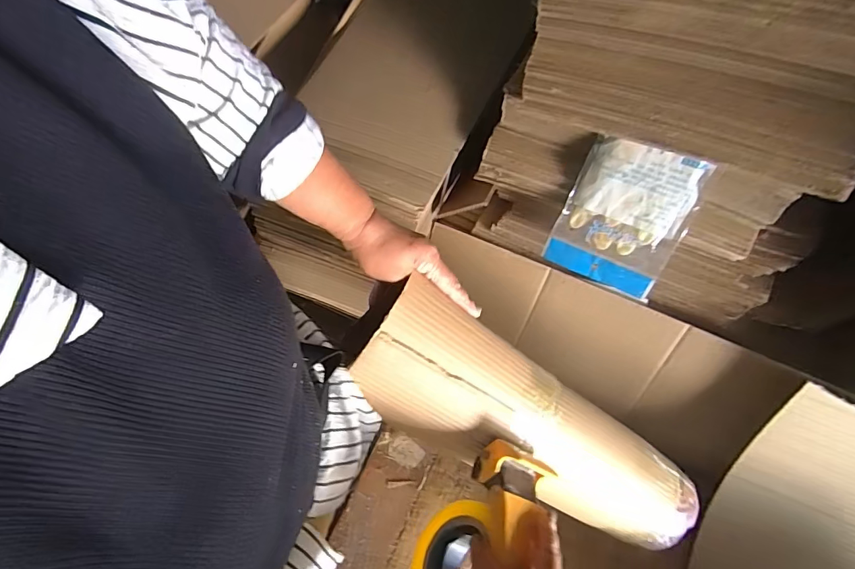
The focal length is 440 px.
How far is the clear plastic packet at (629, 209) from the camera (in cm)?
54.3
